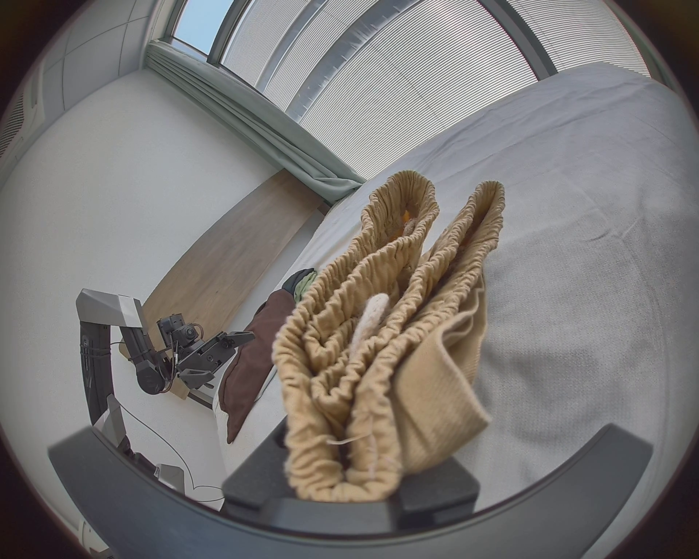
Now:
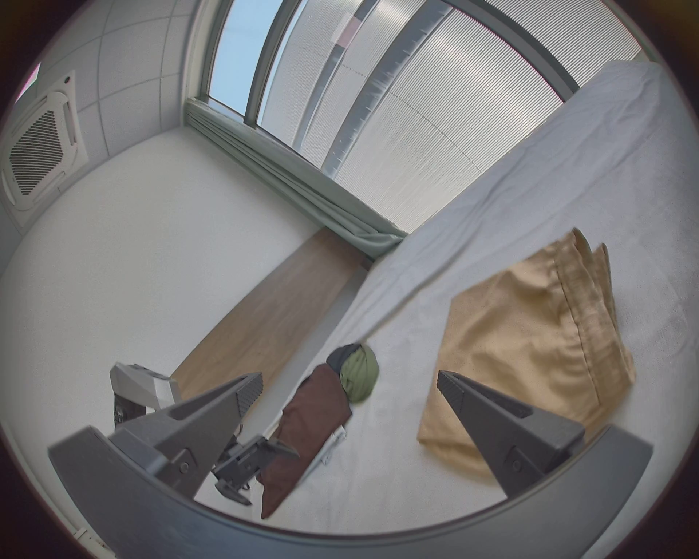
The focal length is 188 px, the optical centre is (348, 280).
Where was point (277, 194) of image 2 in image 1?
[236, 135]
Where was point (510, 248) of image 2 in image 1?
[449, 179]
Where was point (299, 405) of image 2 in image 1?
[256, 326]
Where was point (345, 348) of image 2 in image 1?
[299, 273]
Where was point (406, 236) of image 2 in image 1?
[365, 182]
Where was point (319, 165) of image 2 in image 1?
[283, 108]
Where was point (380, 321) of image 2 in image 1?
[332, 248]
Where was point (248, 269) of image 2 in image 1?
[204, 210]
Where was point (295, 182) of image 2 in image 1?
[256, 122]
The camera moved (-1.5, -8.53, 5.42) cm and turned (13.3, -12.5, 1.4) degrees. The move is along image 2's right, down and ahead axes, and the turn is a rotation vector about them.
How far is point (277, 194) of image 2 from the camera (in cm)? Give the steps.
Same point in image 1: (236, 135)
Lens distortion: too large to triangulate
Depth by eye ≈ 137.4 cm
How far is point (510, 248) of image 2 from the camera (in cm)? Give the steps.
Same point in image 1: (449, 179)
Lens distortion: too large to triangulate
Depth by eye ≈ 28.8 cm
